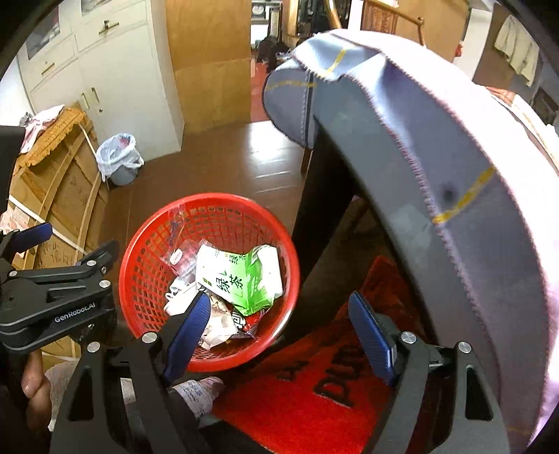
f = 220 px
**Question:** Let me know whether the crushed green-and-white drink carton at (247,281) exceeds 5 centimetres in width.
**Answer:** Yes

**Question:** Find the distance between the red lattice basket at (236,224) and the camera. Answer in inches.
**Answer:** About 11.7 inches.

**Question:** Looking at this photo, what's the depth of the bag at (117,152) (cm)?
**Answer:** Around 87.0 centimetres.

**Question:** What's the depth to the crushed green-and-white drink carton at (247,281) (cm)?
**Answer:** Depth: 26.5 centimetres.

